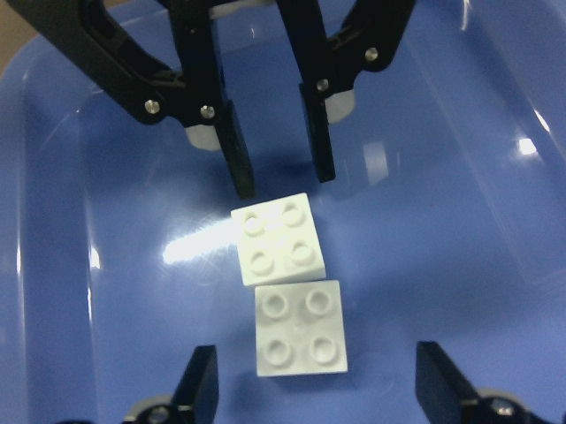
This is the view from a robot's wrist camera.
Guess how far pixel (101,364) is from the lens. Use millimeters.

Close to 169 millimeters.

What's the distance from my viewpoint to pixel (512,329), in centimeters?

Roughly 15.6 centimeters from the viewpoint.

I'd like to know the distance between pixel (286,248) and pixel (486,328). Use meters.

About 0.083 meters.

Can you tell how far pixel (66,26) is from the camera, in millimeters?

Somewhere near 117 millimeters.

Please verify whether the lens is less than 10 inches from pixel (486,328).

yes

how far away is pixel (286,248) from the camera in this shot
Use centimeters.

Looks like 15.5 centimeters.

